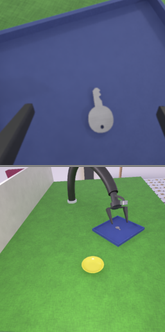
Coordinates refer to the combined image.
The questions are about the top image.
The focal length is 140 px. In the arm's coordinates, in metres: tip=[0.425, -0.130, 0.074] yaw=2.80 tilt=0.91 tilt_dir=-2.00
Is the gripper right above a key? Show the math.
Key: pixel (99, 115)
Where the gripper would land if lowered vertically: (91, 110)
Gap right in the picture ≈ 0.010 m
Gap up in the picture ≈ -0.005 m
Picture right, in the arm's axes = (cos(yaw), sin(yaw)) = (cos(2.80), sin(2.80)) = (-0.942, 0.335)
Picture up, in the arm's axes = (-sin(yaw), cos(yaw)) = (-0.335, -0.942)
Move = gap right · picture right + gap up · picture up = 0.010 · (-0.942, 0.335) + (-0.005) · (-0.335, -0.942) = (-0.008, 0.008) m
Goal = tip + move = (0.425, -0.130) + (-0.008, 0.008) = (0.417, -0.122) m
Length of the move = √((-0.008)² + 0.008²) = 0.011 m
Lined up (within 0.02 m)? 0.011 < 0.02, so yes
